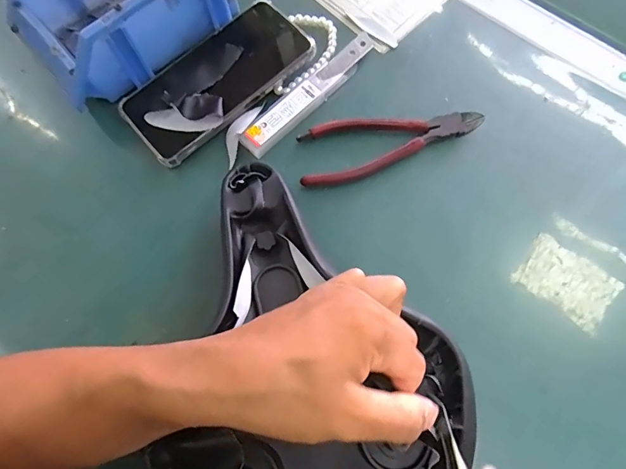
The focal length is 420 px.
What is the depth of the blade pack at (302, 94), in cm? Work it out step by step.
Edge pixels: (245, 148), (371, 38)
True size across the view ≈ 14.5 cm
Apparent size = √((371 − 245)² + (148 − 38)²) = 167 px
Depth = focal length × true size / apparent size = 420 × 14.5 / 167 = 36.5 cm
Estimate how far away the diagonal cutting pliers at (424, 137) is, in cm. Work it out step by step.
Edge pixels: (296, 137), (483, 122)
True size across the view ≈ 15.6 cm
Apparent size = √((483 − 296)² + (137 − 122)²) = 188 px
Depth = focal length × true size / apparent size = 420 × 15.6 / 188 = 34.9 cm
